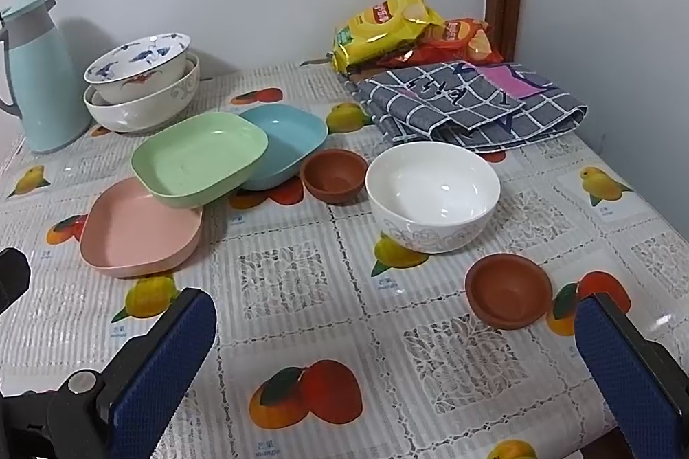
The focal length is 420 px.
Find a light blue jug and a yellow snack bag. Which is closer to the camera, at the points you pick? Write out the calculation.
Light blue jug: at (42, 74), depth ≈ 46.1 cm
Yellow snack bag: at (396, 21), depth ≈ 63.8 cm
Compare the depths: 46.1 < 63.8
Closer to the camera: light blue jug
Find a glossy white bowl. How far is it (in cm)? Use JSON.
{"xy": [435, 195], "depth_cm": 43.3}
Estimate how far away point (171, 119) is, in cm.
57.7
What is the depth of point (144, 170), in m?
0.406
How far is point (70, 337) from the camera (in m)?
0.282
